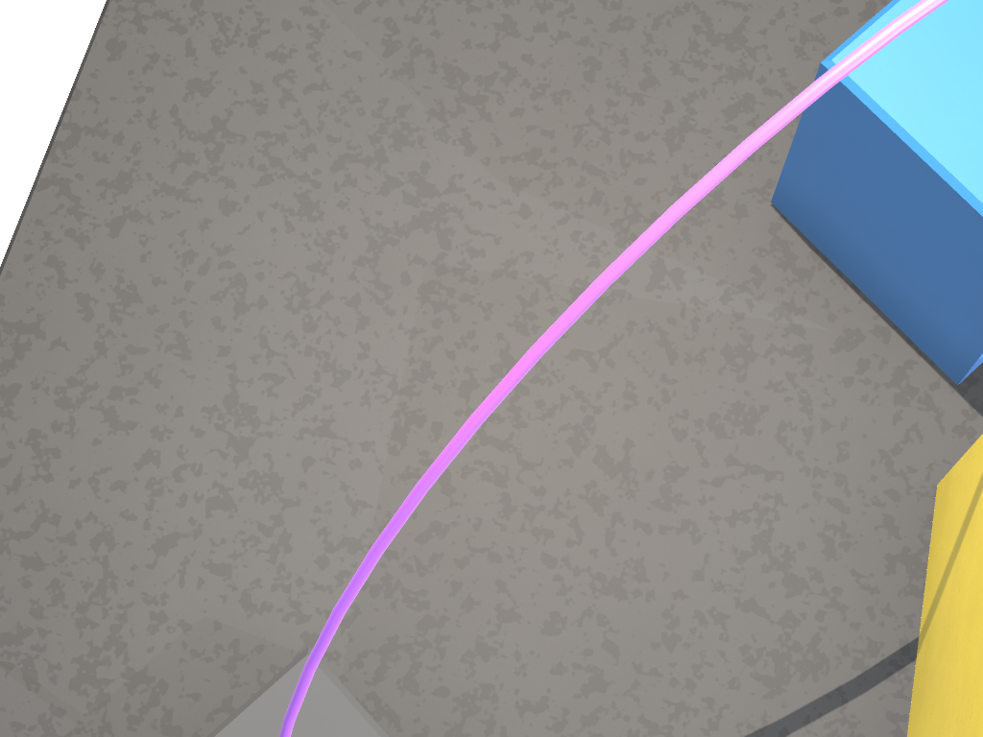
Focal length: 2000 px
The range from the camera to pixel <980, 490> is 59 centimetres.
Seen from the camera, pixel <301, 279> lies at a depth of 68 centimetres.
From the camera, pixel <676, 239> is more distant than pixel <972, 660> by 13 centimetres.
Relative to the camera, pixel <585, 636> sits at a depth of 65 centimetres.
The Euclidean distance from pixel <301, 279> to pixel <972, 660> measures 26 centimetres.
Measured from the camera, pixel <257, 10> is 71 centimetres away.
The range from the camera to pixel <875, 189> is 61 centimetres.
